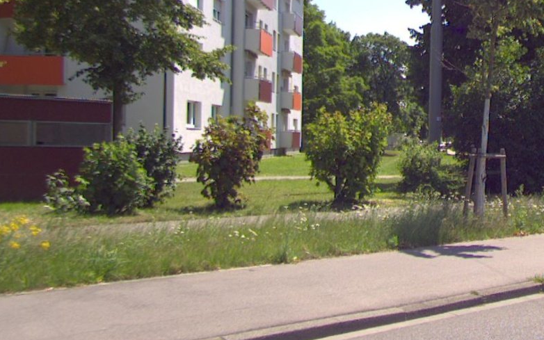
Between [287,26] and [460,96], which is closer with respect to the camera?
[460,96]

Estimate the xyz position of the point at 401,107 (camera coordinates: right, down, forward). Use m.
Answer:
(14.79, -6.90, 78.22)

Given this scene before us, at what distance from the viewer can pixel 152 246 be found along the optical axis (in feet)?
25.9

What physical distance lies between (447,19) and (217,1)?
51.4 ft

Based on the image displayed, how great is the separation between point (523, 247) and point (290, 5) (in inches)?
1883

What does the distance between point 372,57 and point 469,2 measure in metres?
65.4

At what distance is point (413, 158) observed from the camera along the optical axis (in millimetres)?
16014

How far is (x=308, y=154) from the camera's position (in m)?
14.2

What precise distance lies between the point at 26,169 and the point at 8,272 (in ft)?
30.5

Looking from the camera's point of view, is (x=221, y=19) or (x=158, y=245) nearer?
(x=158, y=245)

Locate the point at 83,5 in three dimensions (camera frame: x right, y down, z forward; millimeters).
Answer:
(-5277, -4597, 21308)

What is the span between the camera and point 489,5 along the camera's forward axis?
10654mm

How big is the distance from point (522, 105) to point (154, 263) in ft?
38.4

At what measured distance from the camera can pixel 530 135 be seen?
16.7 metres

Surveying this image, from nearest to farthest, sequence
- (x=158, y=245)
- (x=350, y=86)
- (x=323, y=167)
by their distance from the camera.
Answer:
1. (x=158, y=245)
2. (x=323, y=167)
3. (x=350, y=86)

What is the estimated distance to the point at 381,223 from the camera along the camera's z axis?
32.3 feet

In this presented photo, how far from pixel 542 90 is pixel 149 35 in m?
10.1

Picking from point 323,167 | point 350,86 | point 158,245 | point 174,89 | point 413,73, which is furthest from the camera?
point 350,86

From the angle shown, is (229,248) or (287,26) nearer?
(229,248)

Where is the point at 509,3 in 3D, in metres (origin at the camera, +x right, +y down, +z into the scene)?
(3.76, -2.55, 10.44)

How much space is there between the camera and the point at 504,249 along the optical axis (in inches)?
351

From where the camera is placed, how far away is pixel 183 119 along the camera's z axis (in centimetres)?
3150

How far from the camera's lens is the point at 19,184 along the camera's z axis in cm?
1608
